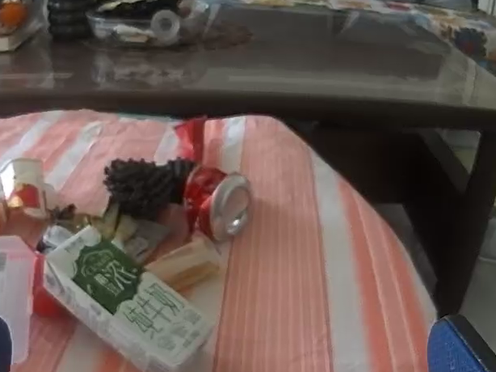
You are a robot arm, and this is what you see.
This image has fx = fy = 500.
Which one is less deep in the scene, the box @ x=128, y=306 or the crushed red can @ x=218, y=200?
box
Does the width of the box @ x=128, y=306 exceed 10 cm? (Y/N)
N
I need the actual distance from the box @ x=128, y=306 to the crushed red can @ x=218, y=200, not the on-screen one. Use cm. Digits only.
14.4
